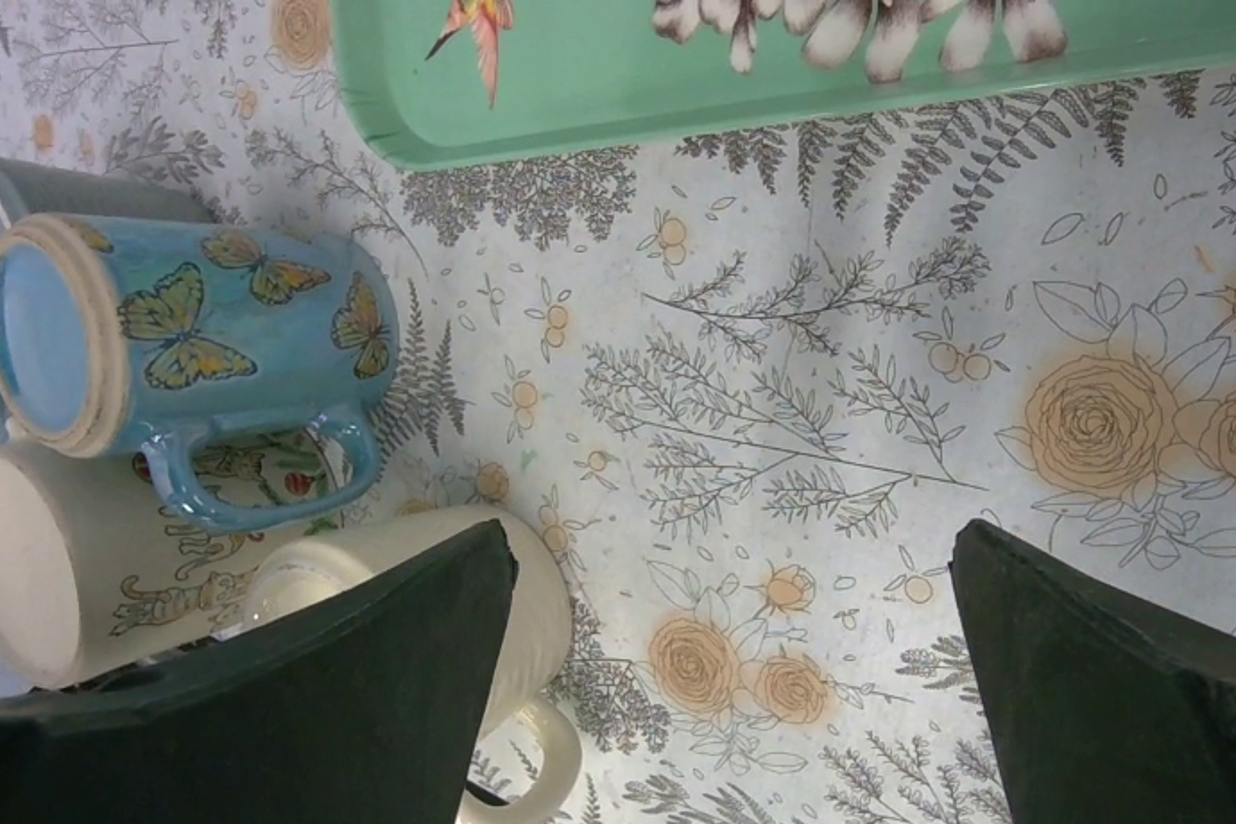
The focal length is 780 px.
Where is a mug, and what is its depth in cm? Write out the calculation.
Position in the image: (187, 335)
Edge pixels: (174, 509), (198, 227)
Size in the image = √((198 − 174)² + (509 − 227)²) = 283 px
Real size ≈ 10.4 cm
Distance from the camera = focal length × real size / size in the image = 780 × 10.4 / 283 = 28.7 cm
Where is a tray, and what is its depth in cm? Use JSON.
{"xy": [602, 85], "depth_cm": 27.4}
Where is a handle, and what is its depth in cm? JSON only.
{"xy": [523, 814], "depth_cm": 28.4}
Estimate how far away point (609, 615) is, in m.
0.32
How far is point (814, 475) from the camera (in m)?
0.27
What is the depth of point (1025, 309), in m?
0.23
